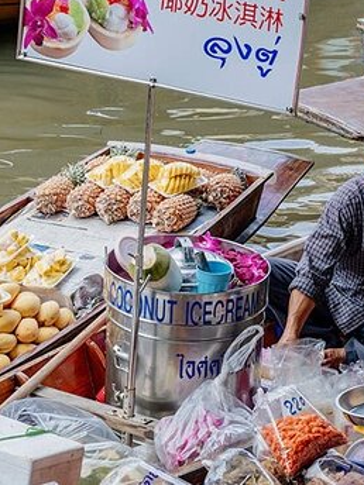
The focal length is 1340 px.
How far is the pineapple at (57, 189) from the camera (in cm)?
567.2
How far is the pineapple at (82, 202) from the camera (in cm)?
562.1
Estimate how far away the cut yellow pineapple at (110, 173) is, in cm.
573.0
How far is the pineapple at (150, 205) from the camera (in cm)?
555.5
